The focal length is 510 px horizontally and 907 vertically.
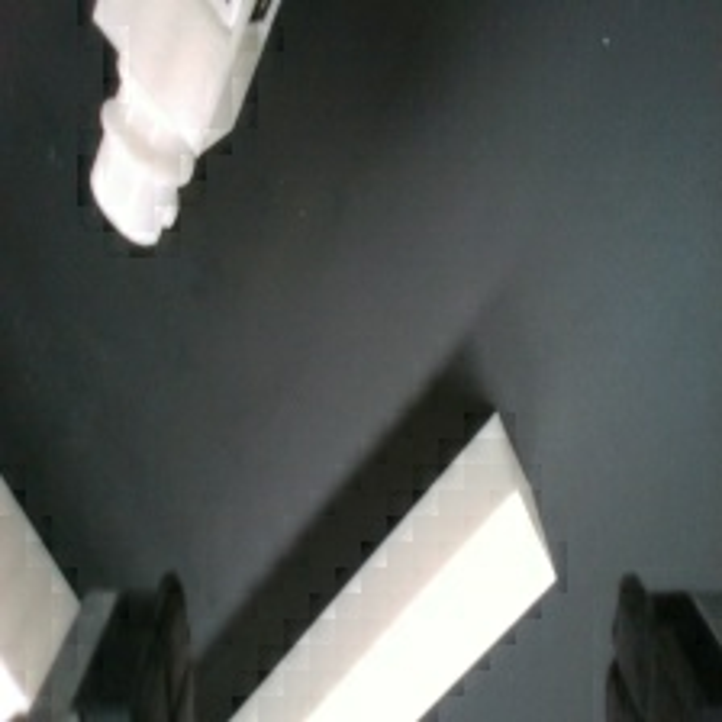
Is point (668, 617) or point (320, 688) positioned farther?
point (320, 688)

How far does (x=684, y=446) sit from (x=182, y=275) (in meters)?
0.17

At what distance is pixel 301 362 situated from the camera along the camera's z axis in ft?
0.56

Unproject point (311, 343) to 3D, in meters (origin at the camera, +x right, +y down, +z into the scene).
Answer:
(-0.018, -0.002, 0.169)

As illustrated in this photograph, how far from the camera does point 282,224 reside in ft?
0.53

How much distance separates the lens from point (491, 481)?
0.15 meters

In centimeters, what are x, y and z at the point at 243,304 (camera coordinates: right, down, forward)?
(-4.1, -0.9, 16.8)

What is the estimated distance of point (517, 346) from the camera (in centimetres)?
16.6

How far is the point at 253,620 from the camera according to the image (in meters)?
0.19

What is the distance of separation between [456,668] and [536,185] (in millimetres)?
86

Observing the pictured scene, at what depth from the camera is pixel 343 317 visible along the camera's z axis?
0.17 m

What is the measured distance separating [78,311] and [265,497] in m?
0.07

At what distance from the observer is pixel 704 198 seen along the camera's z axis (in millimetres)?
153

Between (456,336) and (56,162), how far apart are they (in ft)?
0.43

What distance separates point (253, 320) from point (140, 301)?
3.8cm

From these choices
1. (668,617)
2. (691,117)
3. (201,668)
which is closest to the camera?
(668,617)

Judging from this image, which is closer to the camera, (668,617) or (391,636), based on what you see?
(668,617)

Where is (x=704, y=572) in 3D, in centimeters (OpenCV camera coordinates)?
(11.8, 4.3, 17.9)

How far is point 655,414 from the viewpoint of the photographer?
0.551 feet

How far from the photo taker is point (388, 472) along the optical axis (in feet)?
0.58

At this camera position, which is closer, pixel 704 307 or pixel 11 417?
pixel 704 307

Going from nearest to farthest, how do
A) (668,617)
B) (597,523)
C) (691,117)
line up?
(668,617)
(691,117)
(597,523)

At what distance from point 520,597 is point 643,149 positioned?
0.272 feet
